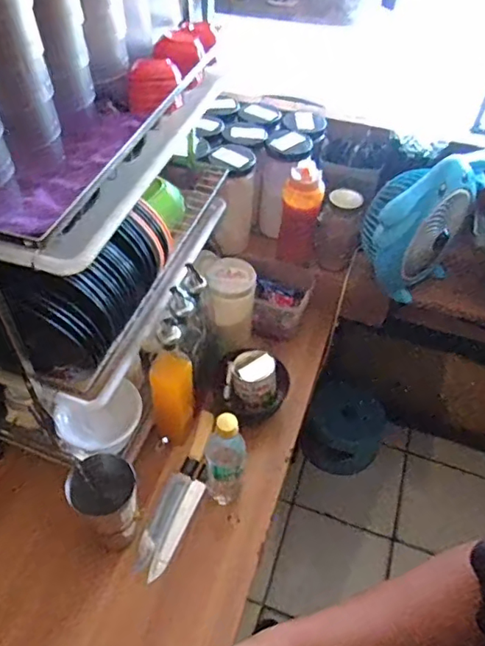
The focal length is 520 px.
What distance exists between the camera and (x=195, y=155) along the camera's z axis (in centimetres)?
96.0

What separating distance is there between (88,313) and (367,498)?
4.205 ft

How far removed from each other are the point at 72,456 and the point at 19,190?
371 mm

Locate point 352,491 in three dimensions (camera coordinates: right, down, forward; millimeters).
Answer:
(332, 515, 1619)

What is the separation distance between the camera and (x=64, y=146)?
569mm

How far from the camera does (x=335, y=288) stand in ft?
3.517

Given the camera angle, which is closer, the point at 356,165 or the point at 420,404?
the point at 356,165

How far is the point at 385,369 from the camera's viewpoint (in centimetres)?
173.6

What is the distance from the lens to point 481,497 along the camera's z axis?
1.655 metres

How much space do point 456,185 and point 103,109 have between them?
591mm

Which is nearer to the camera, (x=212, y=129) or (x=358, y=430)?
(x=212, y=129)

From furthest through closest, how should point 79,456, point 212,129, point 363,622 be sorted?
point 212,129
point 79,456
point 363,622

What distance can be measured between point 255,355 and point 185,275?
0.199 metres

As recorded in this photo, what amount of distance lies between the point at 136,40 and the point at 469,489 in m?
1.567

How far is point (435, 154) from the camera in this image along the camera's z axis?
3.290 ft

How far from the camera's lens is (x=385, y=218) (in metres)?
0.895

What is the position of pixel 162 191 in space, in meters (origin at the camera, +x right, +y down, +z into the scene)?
(-0.138, -0.223, 0.882)

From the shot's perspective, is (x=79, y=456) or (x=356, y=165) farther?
(x=356, y=165)

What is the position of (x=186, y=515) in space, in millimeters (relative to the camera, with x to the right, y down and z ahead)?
(-91, 307, 827)

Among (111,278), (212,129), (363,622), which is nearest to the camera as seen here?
(363,622)

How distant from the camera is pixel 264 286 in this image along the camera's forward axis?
3.564 ft

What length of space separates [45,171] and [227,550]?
0.604 meters

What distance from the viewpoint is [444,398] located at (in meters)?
1.627
